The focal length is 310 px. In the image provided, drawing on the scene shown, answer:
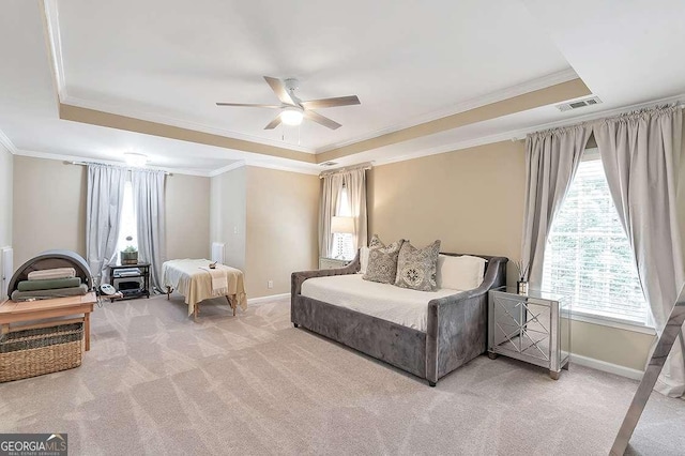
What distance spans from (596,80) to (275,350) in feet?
12.1

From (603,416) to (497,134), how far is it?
9.31ft

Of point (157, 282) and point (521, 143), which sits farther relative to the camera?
point (157, 282)

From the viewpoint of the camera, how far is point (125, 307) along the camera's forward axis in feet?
16.2

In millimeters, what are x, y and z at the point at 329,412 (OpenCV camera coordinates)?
(-95, 1309, 2219)

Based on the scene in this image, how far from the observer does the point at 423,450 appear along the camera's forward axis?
6.09ft

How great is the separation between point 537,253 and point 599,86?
1.61 meters

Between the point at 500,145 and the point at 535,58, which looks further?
the point at 500,145

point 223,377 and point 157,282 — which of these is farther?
point 157,282

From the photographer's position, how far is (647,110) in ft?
8.86

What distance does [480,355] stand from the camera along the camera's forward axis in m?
3.24

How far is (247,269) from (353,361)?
9.11ft

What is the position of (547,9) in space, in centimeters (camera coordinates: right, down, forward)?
(106, -113, 162)

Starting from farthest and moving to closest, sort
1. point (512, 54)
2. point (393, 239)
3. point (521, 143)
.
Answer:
point (393, 239)
point (521, 143)
point (512, 54)

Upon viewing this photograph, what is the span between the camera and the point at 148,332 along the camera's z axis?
3816mm

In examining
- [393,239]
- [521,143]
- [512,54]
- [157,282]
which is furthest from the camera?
[157,282]

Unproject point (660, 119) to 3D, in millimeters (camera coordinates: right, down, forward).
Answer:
(2669, -911, 2623)

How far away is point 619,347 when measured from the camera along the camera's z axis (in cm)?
287

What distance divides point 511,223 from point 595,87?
1.55 metres

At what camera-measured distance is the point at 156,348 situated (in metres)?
3.33

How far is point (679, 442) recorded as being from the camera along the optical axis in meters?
1.98

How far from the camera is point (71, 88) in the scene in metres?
3.05

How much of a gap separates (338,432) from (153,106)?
3.75 m
